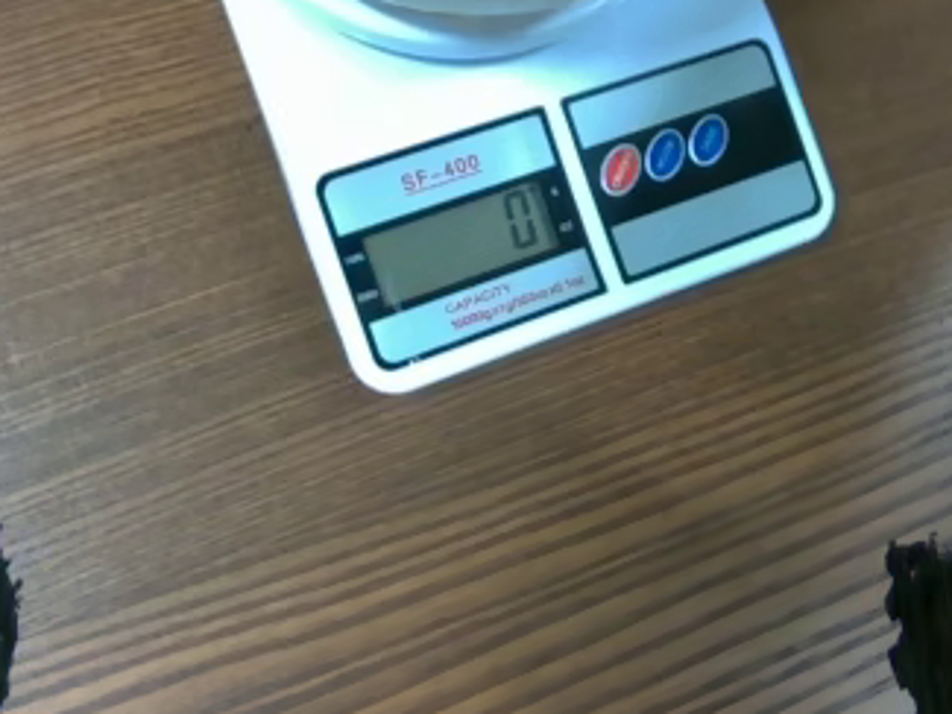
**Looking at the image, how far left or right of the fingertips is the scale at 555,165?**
2.2 centimetres right

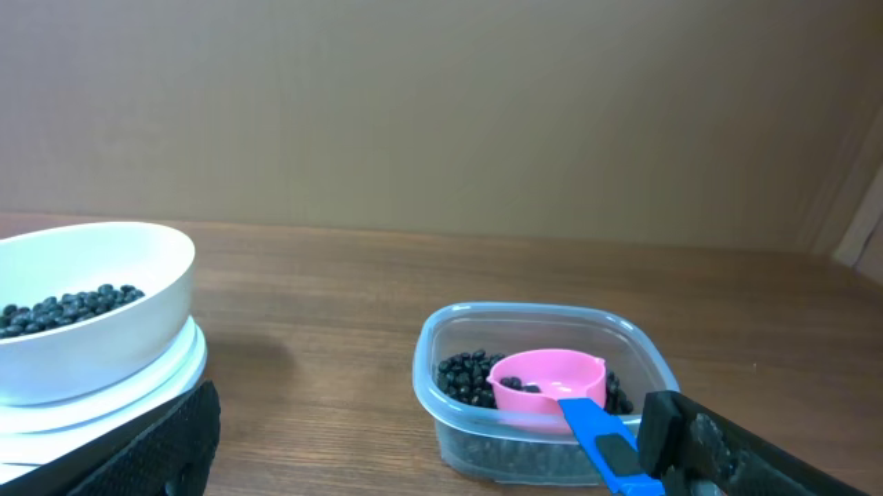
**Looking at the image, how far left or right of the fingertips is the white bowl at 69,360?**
21.4 centimetres left

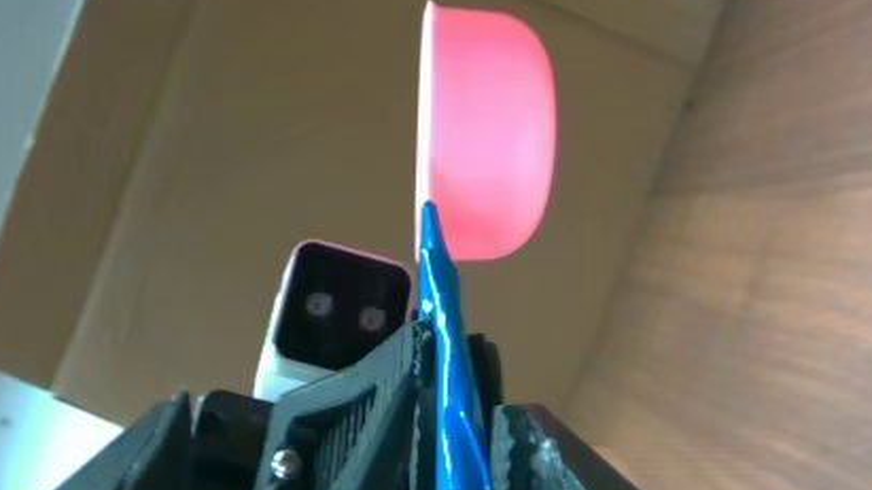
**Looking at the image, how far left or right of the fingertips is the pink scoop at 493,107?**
3.2 centimetres right

